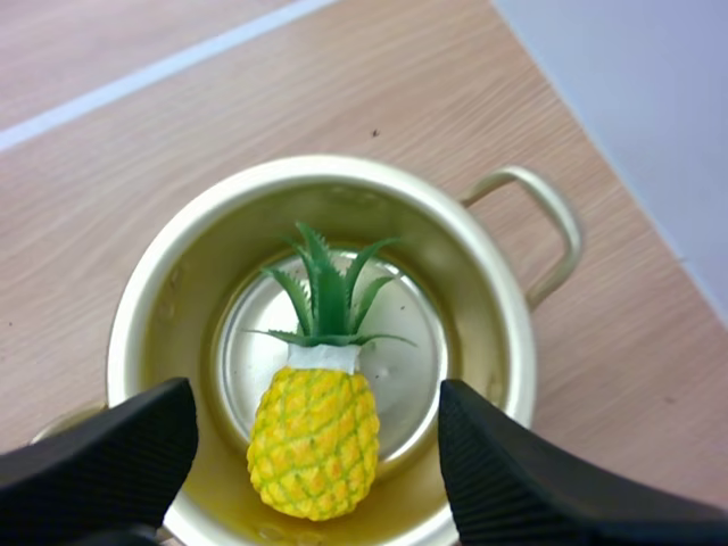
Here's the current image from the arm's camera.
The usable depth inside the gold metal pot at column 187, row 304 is 7 cm.
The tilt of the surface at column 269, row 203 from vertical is 8°.
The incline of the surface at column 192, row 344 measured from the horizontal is 84°.
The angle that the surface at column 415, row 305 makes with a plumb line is 84°.
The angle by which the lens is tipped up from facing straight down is 14°.
